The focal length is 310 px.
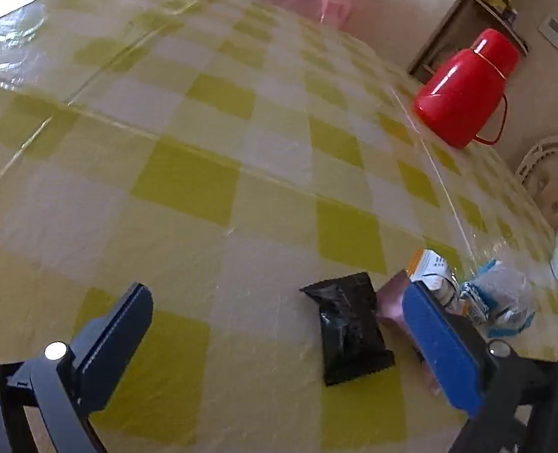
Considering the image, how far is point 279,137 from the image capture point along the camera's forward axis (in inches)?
9.44

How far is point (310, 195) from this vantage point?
21.3 cm

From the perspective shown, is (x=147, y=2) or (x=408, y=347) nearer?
(x=408, y=347)

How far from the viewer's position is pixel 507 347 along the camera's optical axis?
6.5cm

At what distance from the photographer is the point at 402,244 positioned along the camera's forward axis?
23.0 cm

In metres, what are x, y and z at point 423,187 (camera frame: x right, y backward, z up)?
(0.160, -0.312, 0.041)

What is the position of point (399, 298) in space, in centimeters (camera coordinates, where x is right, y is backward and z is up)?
(6.6, -15.8, -4.1)

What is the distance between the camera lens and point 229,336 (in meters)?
0.131

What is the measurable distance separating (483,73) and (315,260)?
0.476 meters

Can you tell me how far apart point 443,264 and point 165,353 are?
183 mm

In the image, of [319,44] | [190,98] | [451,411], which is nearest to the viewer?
[451,411]

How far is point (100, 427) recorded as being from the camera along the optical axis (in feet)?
0.268

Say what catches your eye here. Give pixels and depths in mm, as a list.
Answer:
- pink packet [391, 300]: 159 mm
- black packet [349, 329]: 139 mm
- red thermos [463, 91]: 422 mm
- blue-white bag [500, 295]: 210 mm
- yellow-checked table [191, 182]: 172 mm

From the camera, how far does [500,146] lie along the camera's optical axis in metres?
1.081

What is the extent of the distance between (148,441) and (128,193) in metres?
0.120

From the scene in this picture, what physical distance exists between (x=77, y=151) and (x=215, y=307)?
117mm

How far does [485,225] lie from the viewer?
349mm

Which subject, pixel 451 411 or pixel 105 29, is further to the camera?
pixel 105 29
